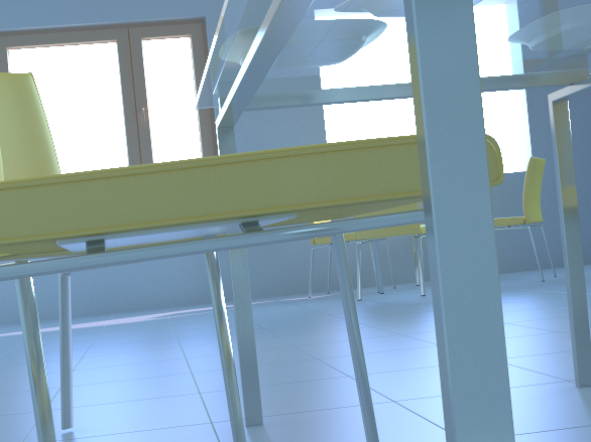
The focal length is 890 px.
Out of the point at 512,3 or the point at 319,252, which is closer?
the point at 512,3

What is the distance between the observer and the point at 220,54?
1.21 m

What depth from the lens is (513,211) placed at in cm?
649

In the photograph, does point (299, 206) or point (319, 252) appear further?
point (319, 252)

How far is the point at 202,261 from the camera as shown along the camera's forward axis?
6105 millimetres

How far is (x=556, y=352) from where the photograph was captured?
2.19m

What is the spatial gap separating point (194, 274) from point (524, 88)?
15.3 feet

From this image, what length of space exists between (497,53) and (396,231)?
346 cm

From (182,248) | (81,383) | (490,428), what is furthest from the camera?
(81,383)

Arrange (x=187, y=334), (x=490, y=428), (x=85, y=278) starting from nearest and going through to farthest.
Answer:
(x=490, y=428) → (x=187, y=334) → (x=85, y=278)

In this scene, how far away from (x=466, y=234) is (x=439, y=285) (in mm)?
30

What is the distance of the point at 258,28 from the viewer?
3.57 ft

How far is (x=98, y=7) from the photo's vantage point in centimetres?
607

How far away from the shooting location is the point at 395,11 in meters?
1.08

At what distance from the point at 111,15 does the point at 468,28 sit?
5923mm

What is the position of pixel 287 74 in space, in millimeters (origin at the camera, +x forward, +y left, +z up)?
(1385, 12, 225)

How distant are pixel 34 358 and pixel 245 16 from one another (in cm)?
52

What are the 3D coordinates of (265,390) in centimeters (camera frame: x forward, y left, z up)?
(200, 7, -38)

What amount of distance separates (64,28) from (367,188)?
19.2 feet

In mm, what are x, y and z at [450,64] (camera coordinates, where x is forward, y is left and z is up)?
(465, -79, 79)

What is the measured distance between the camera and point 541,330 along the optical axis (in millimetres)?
2678

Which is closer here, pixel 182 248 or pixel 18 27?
pixel 182 248

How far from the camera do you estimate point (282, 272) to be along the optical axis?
6196 millimetres
